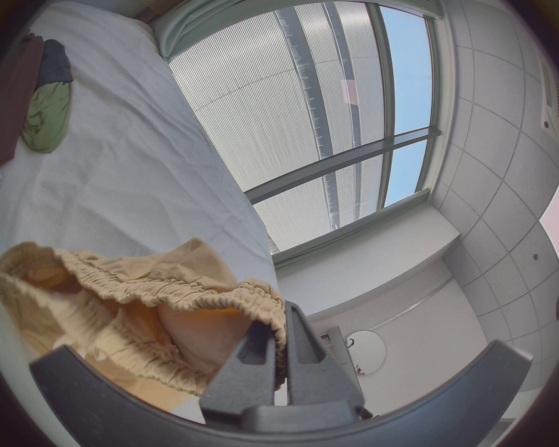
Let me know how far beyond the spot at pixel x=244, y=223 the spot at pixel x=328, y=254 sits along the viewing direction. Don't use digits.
One hundred six centimetres
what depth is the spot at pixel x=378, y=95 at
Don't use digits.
One hundred eight centimetres
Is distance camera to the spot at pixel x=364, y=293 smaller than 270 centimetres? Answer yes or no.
Yes
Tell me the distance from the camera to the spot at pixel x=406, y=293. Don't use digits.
One hundred ninety-three centimetres
